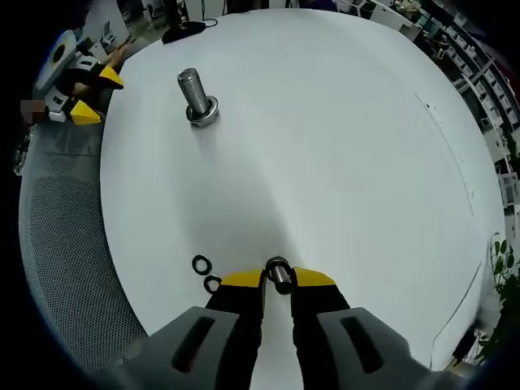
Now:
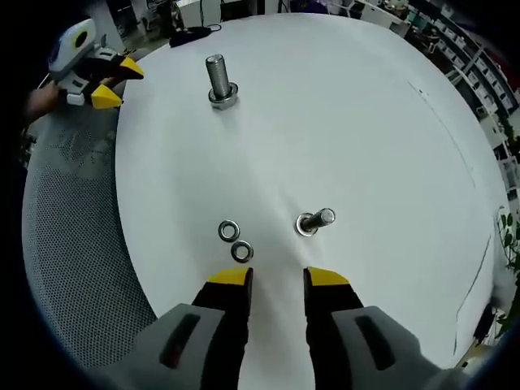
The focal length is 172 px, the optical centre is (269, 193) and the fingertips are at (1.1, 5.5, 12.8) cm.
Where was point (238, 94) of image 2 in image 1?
[219, 109]
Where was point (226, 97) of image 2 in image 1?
[204, 114]
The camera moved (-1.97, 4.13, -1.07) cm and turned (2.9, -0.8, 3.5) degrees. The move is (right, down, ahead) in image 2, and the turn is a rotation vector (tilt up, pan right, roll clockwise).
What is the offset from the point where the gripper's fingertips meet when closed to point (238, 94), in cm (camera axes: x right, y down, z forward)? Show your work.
Same point in image 1: (219, 109)
Lens distortion: too large to triangulate
Estimated depth ~ 19.3 cm
Right of the camera ~ -4.0 cm
Down from the camera ~ -12.8 cm
From the fingertips = (right, down, depth) - fingertips = (-4.0, -12.8, 19.3) - (1.1, 5.5, 12.8) = (-5.1, -18.3, 6.5) cm
Would the fingertips close on that exact spot? no
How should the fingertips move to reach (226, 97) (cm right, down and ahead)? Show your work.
Same point in image 1: (204, 114)
Lens distortion: too large to triangulate
Estimated depth ~ 17.0 cm
Right of the camera ~ -5.0 cm
Down from the camera ~ -11.1 cm
From the fingertips = (right, down, depth) - fingertips = (-5.0, -11.1, 17.0) - (1.1, 5.5, 12.8) = (-6.1, -16.6, 4.2) cm
Would the fingertips close on that exact spot? no
